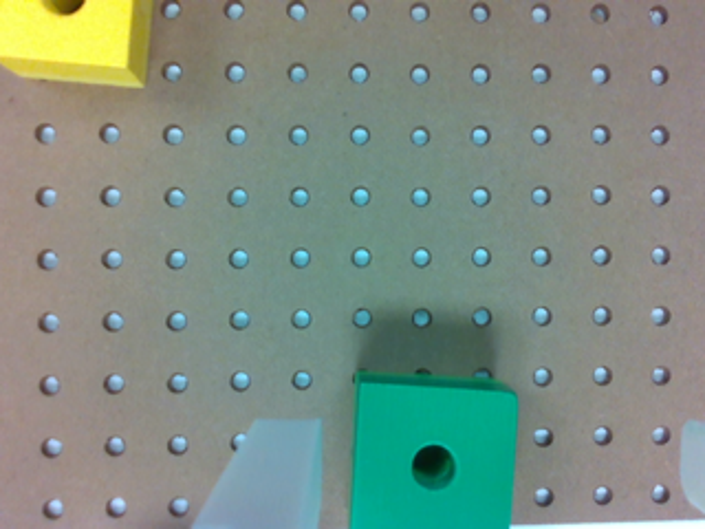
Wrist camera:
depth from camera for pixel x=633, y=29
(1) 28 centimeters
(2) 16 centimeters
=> (1) 28 centimeters
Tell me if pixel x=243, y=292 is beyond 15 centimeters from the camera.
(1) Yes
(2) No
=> (1) Yes
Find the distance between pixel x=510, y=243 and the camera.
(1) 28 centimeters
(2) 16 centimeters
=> (1) 28 centimeters
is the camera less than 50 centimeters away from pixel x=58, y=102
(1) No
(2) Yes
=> (2) Yes
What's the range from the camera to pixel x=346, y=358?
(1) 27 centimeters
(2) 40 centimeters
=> (1) 27 centimeters
